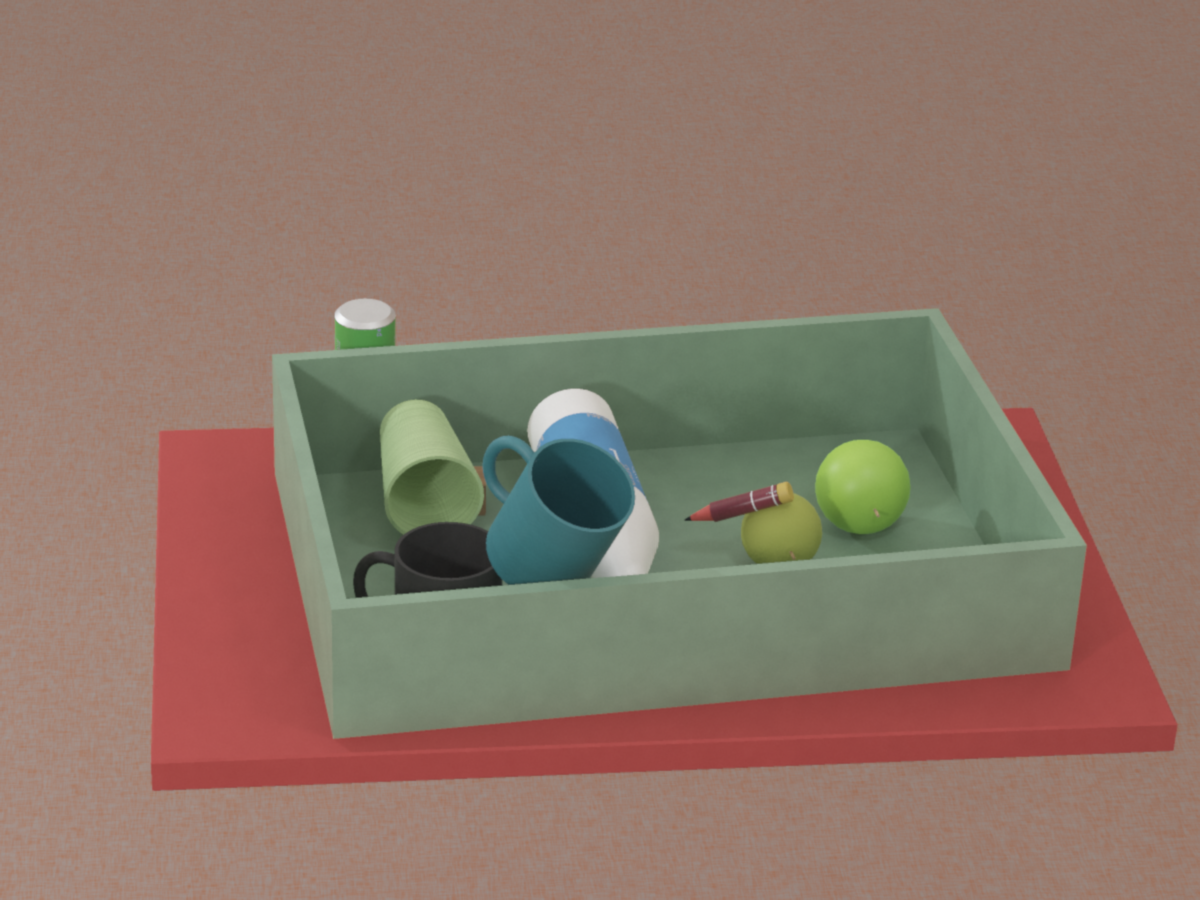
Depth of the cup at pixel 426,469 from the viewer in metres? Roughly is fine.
2.7 m.
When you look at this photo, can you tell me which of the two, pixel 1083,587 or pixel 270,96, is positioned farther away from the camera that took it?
Pixel 270,96.
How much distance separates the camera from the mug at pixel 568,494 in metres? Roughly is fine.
2.4 m.
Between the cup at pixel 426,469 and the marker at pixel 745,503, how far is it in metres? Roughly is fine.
0.3 m.
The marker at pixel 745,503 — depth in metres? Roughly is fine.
2.6 m.
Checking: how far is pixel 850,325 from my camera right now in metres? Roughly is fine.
2.7 m.
